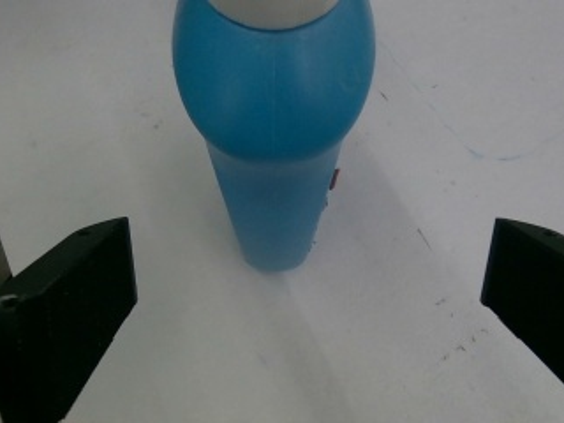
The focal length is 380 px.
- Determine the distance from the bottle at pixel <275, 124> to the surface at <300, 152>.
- ~1.0 cm
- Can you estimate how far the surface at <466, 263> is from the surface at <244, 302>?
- ~13.9 cm
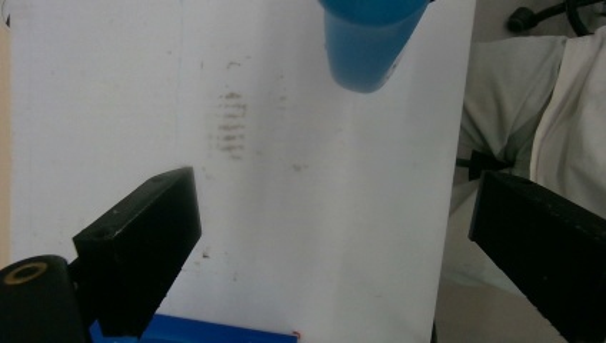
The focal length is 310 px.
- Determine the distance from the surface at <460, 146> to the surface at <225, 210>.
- ~37.9 cm
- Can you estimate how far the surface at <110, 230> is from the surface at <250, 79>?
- ~28.5 cm
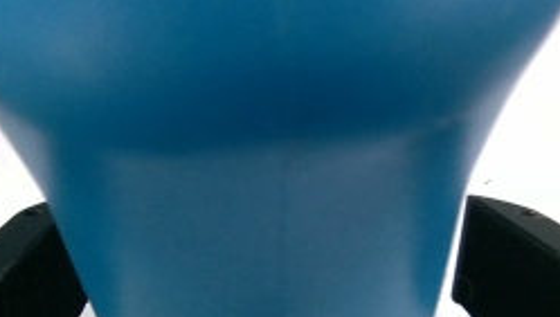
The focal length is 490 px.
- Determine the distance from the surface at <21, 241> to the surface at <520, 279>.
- ~8.2 cm
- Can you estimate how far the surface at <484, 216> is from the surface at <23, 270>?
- ~8.1 cm
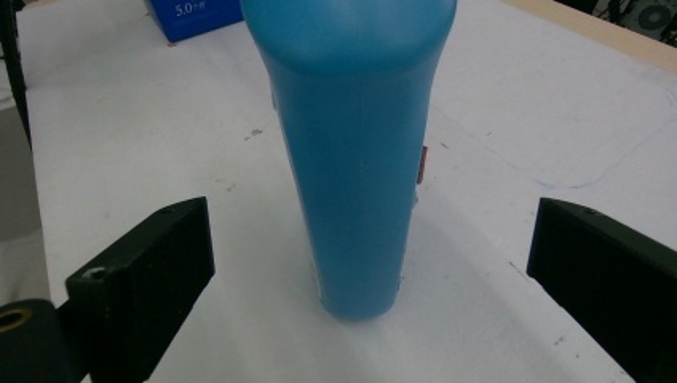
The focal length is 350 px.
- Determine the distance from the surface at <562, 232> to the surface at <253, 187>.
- ~20.0 cm
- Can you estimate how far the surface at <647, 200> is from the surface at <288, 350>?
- ~24.7 cm
